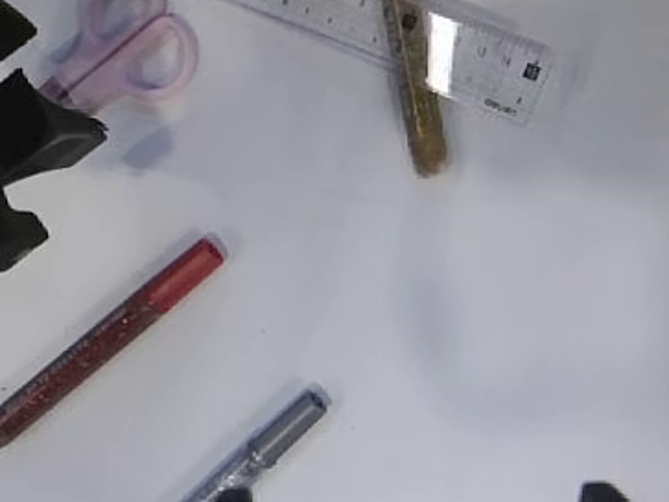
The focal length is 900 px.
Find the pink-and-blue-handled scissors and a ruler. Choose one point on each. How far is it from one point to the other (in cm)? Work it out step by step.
Pink-and-blue-handled scissors: pixel (128, 28), depth ≈ 36.1 cm
Ruler: pixel (480, 65), depth ≈ 33.1 cm
Gap across the image ≈ 14.0 cm
Depth gap = 36.1 - 33.1 = 3.0 cm
Total distance = √(gap across the image² + depth gap²) = √(14.0² + 3.0²) = 14.3 cm
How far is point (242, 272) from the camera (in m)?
0.361
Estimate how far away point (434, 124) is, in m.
0.335
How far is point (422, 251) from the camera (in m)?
0.349
